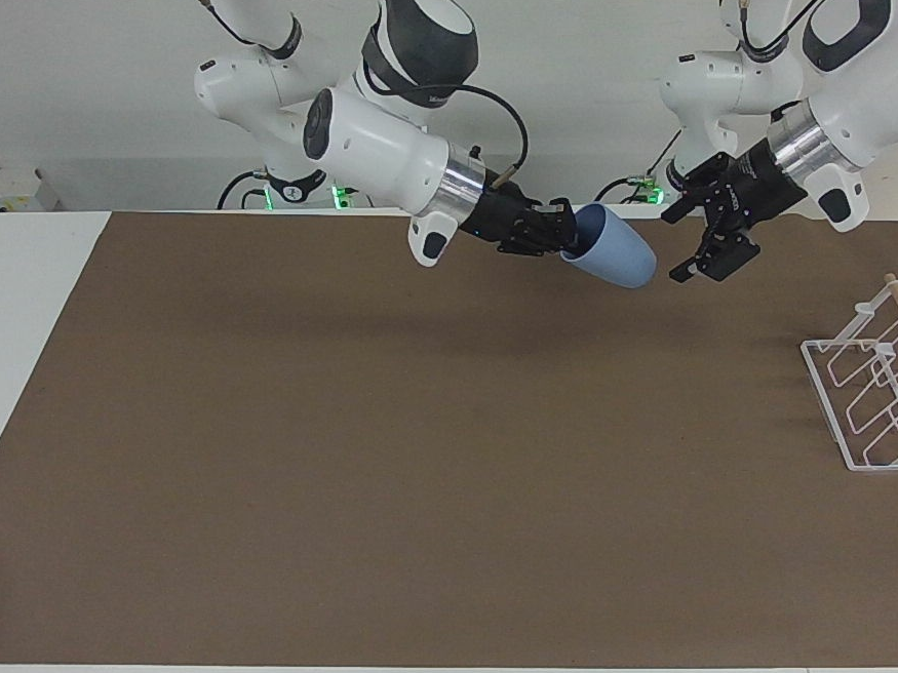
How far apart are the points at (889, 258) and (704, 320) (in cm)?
41.6
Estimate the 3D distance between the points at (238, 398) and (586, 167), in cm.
133.1
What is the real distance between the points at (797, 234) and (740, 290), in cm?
19.1
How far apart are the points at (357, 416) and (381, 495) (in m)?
0.139
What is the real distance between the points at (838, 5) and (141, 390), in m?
1.043
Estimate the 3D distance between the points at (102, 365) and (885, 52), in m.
1.120
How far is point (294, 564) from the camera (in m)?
0.849
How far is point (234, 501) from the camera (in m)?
0.898
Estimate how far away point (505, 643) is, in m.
0.793
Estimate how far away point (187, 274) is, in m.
1.141
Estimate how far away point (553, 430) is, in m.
0.973
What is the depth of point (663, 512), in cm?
90.0
